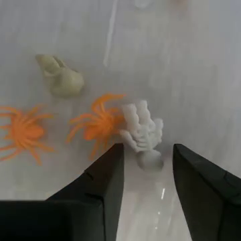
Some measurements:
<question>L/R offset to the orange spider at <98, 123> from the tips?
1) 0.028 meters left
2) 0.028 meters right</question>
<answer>1)</answer>
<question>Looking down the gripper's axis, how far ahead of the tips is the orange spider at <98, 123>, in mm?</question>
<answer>8 millimeters.</answer>
